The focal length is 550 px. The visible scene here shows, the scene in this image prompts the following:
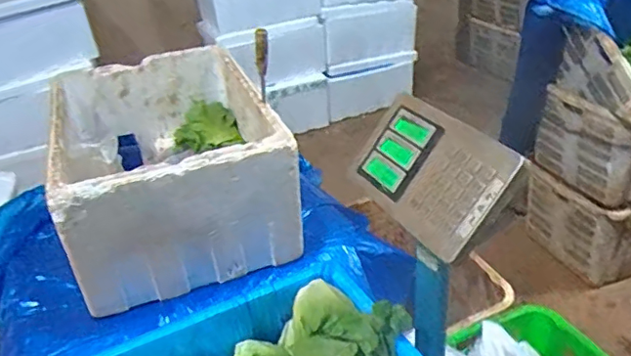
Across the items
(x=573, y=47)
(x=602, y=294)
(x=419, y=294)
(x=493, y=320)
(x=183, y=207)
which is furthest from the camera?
(x=602, y=294)

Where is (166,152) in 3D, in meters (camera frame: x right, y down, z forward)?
(-0.383, -0.067, 1.422)

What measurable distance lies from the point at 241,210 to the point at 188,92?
0.513 m

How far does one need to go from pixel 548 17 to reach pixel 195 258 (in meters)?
1.247

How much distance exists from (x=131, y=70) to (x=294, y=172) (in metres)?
0.606

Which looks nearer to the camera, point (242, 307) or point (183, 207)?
point (242, 307)

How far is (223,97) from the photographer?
1.435m

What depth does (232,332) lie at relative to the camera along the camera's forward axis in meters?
0.908

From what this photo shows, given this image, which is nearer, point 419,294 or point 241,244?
point 419,294

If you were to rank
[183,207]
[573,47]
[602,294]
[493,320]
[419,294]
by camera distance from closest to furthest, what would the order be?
[419,294] < [183,207] < [493,320] < [573,47] < [602,294]

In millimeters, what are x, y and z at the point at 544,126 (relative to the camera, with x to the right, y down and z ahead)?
(769, -172, 1855)

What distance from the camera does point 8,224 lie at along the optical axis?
1340 mm

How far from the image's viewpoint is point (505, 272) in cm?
207.3

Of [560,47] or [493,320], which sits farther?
[560,47]

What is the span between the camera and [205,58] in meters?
1.423

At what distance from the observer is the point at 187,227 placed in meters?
1.008

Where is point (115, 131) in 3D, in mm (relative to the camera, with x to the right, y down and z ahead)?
(-543, -126, 1503)

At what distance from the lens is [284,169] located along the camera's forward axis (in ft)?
3.400

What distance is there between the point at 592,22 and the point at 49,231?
1514mm

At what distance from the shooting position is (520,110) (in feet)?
6.066

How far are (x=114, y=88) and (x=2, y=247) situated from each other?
18.74 inches

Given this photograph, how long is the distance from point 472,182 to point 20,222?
1.131m

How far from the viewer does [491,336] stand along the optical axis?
1.408 meters
